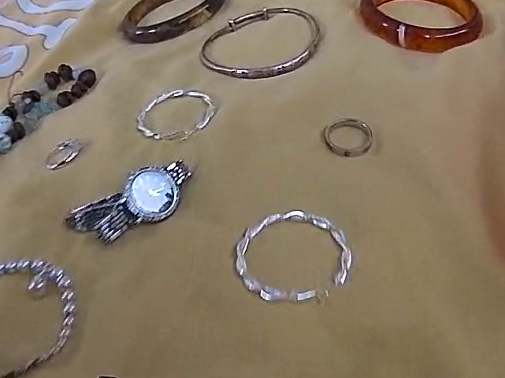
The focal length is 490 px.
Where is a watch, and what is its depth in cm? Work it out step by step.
Location: (151, 190)
Edge pixels: (71, 228), (188, 178)
Size in pixels = √((188 − 71)² + (228 − 178)²) = 127 px
Real size ≈ 5.4 cm
Distance = focal length × real size ÷ size in pixels = 490 × 5.4 ÷ 127 = 20.8 cm
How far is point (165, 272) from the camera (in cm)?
17.2
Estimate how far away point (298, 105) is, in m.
0.221
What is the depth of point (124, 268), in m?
0.174
